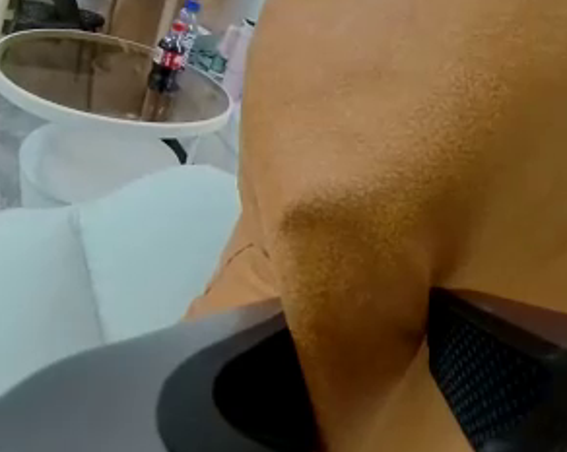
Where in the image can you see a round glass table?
(105,80)

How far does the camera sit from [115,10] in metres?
1.549

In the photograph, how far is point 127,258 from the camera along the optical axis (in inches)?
13.87

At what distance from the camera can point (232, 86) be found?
3.023 feet

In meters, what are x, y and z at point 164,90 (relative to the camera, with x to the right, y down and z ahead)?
(-0.280, -0.287, 0.618)

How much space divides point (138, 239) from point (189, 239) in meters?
0.059

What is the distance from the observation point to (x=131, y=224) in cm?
35.8

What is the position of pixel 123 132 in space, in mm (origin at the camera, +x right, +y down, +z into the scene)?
(-281, -145, 485)

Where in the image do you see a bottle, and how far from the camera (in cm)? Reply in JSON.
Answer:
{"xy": [166, 63], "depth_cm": 57.1}

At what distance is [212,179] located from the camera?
401 mm

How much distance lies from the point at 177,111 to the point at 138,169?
15.3 centimetres

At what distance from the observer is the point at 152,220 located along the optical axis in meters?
0.364

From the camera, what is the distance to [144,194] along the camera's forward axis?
37.0 cm

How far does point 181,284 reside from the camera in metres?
0.367

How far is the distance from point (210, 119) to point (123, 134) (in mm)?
198
